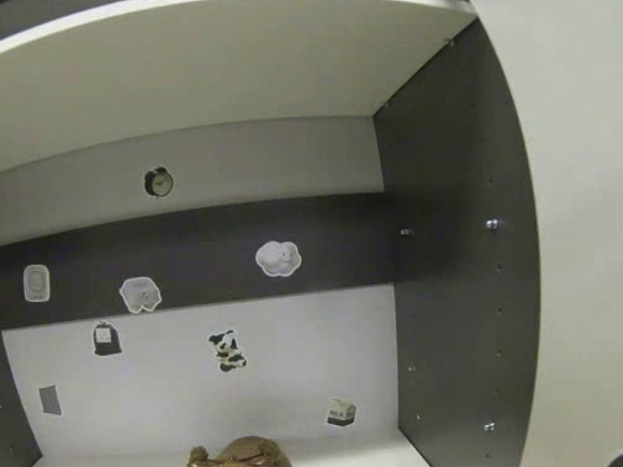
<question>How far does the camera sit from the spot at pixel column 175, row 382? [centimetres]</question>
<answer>It's about 42.2 centimetres away.</answer>
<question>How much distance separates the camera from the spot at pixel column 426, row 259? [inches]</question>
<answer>It's about 14.6 inches away.</answer>
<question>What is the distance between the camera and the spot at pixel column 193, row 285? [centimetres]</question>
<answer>About 43.6 centimetres from the camera.</answer>
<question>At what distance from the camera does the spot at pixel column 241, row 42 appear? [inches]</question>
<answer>Roughly 10.4 inches.</answer>
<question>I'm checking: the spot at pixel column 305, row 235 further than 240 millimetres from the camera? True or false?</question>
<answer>True</answer>
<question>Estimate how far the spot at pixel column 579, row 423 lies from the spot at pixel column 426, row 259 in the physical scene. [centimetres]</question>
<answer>Around 24.2 centimetres, point to point.</answer>
